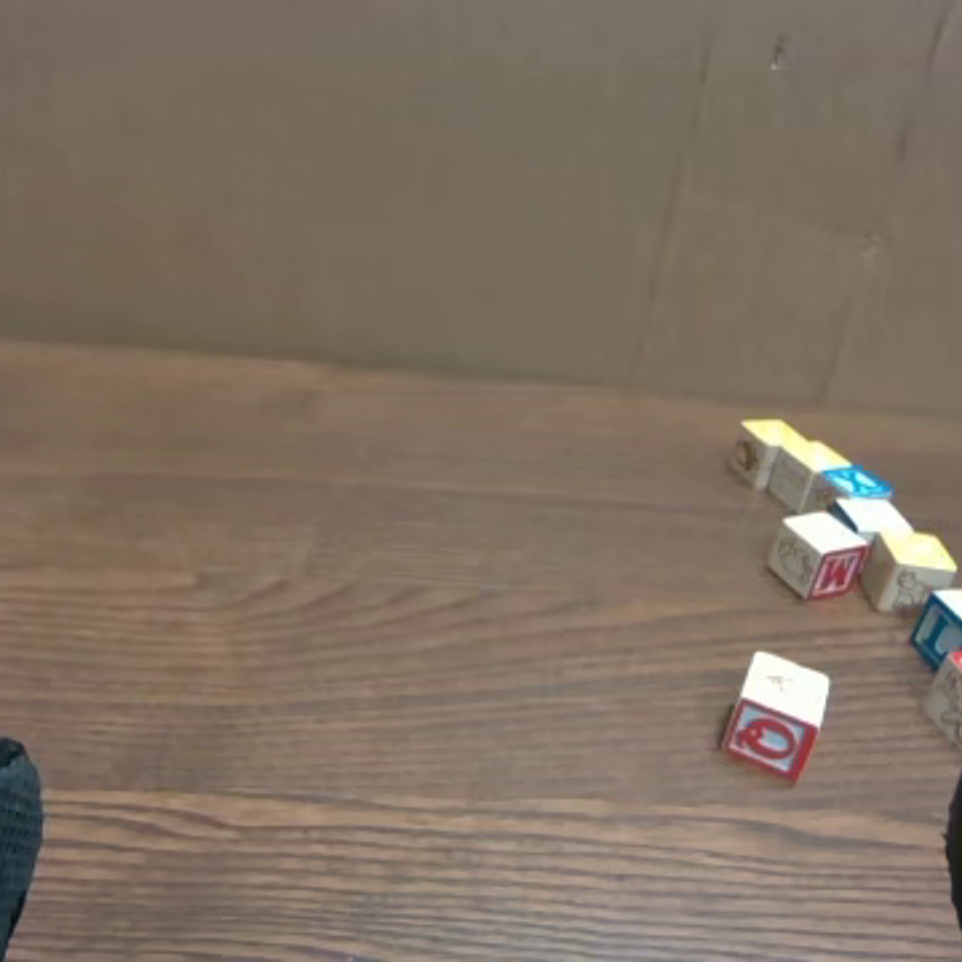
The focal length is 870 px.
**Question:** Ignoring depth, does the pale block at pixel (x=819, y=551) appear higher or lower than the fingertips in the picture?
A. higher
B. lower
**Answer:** A.

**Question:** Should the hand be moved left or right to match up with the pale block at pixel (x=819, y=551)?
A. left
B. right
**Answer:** B.

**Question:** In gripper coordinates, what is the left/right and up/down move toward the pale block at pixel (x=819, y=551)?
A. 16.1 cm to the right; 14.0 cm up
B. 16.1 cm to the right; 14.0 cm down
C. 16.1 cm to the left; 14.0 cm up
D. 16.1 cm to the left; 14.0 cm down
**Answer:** B.

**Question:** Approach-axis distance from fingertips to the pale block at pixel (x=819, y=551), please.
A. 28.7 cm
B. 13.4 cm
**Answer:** A.

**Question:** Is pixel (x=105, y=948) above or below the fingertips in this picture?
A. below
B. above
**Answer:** A.

